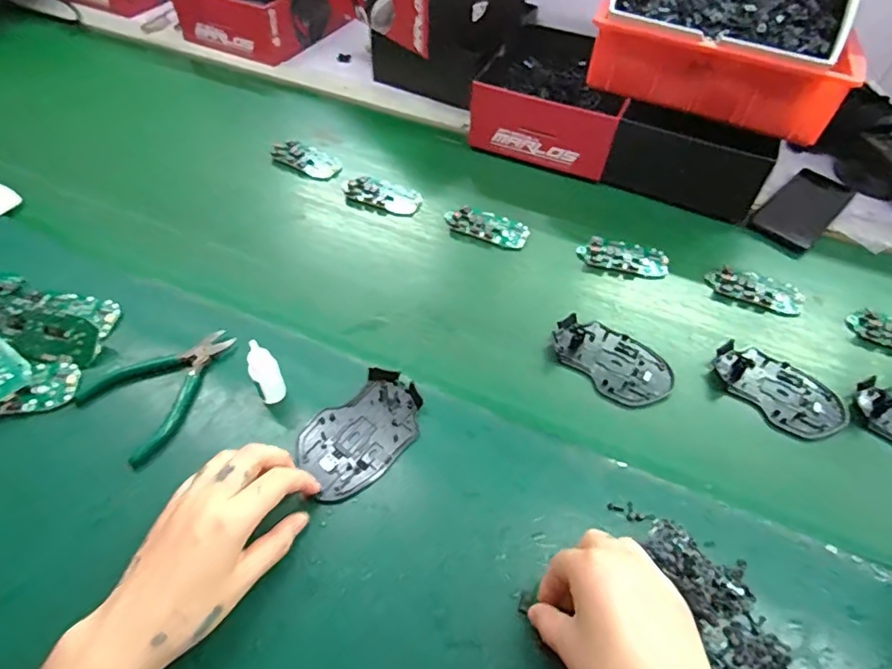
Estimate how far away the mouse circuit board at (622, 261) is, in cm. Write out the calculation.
Edges: (576, 250), (668, 267)
Actual size across the view ≈ 10.7 cm
Size in the image = sqrt((668 - 576)^2 + (267 - 250)^2) = 94 px
Focal length ≈ 530 px
Depth = focal length * actual size / size in the image = 530 * 10.7 / 94 = 60.3 cm
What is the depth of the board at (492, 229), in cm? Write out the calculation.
Edges: (445, 214), (527, 241)
Actual size across the view ≈ 10.2 cm
Size in the image = sqrt((527 - 445)^2 + (241 - 214)^2) = 86 px
Depth = focal length * actual size / size in the image = 530 * 10.2 / 86 = 62.9 cm
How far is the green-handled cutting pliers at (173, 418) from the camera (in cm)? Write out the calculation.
Edges: (75, 404), (235, 339)
Actual size across the view ≈ 14.9 cm
Size in the image = sqrt((235 - 75)^2 + (404 - 339)^2) = 173 px
Depth = focal length * actual size / size in the image = 530 * 14.9 / 173 = 45.6 cm
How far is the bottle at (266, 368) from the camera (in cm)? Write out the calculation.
Edges: (249, 340), (280, 402)
Actual size across the view ≈ 5.7 cm
Size in the image = sqrt((280 - 249)^2 + (402 - 340)^2) = 69 px
Depth = focal length * actual size / size in the image = 530 * 5.7 / 69 = 43.8 cm
